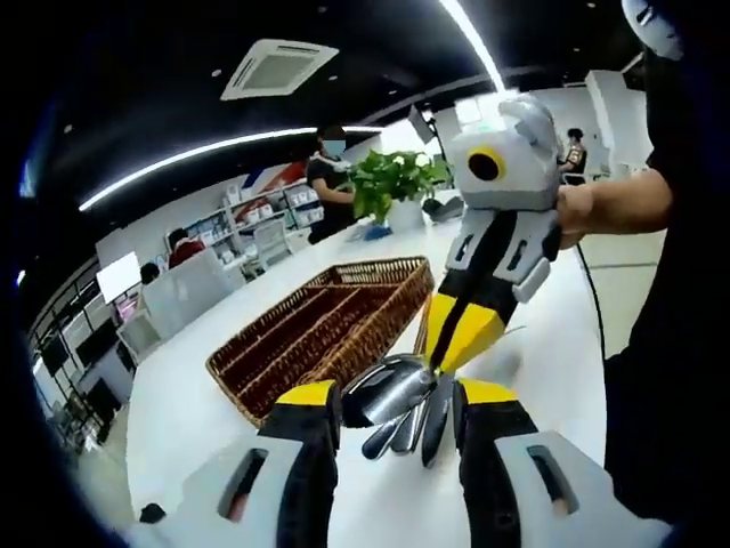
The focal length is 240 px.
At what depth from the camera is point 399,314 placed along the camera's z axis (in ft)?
1.036

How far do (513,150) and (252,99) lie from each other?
11.347ft

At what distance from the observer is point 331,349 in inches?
12.46

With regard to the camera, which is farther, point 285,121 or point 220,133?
point 285,121

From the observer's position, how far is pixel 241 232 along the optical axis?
160.67 inches

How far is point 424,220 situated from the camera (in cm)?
89.0

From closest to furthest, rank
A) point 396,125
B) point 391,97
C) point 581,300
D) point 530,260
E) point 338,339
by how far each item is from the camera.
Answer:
point 530,260 < point 581,300 < point 338,339 < point 391,97 < point 396,125

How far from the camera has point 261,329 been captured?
390 mm

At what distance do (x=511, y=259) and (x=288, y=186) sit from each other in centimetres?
529.8

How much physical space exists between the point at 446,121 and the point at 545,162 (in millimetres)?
5906

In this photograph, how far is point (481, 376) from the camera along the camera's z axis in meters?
0.208

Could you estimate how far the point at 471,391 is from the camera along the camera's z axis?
0.300 ft

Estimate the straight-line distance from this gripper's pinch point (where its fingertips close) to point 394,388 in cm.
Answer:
1.7

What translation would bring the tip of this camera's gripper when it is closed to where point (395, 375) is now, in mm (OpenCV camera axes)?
(7, 7, 16)

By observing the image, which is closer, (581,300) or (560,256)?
(581,300)

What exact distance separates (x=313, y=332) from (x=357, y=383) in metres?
0.181

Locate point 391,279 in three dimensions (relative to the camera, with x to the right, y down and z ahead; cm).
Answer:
(0.7, -0.3, 46.6)

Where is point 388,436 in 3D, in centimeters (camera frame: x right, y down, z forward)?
(0.0, 13.3, 17.6)

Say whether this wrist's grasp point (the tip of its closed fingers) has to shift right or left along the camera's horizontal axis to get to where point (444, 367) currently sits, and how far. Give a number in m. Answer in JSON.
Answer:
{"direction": "right", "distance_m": 0.037}

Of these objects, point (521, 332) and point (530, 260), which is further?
point (521, 332)

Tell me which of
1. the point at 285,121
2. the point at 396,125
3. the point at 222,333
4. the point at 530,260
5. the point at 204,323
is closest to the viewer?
the point at 530,260

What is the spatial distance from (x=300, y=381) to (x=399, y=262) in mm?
265

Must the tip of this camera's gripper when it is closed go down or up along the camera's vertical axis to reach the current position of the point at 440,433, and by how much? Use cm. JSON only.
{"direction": "down", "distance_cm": 7.4}

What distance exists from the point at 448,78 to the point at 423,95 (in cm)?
68.0

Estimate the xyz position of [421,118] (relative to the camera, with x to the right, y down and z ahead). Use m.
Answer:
(0.280, -1.362, 1.681)

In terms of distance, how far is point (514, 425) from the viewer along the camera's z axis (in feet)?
0.209

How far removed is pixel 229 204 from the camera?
12.457ft
